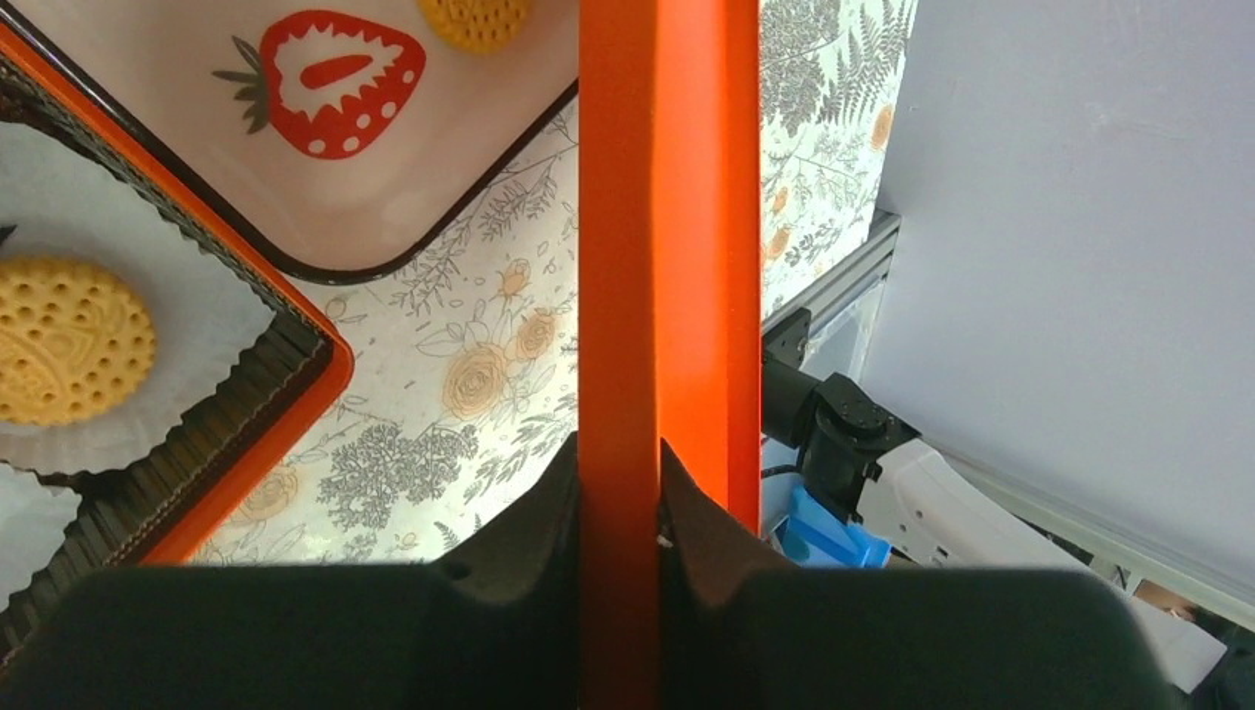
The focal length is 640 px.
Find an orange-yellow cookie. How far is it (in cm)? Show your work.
Location: (76, 324)
Edge pixels: (77, 262), (77, 420)
Size in the image = 420 - 262 = 158 px
True size ~ 4.6 cm
Depth = focal length * true size / size in the image = 640 * 4.6 / 158 = 18.6 cm
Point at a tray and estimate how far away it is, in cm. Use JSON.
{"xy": [351, 207], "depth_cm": 23.5}
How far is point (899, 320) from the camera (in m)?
0.786
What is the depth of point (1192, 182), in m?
0.535
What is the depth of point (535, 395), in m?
0.361
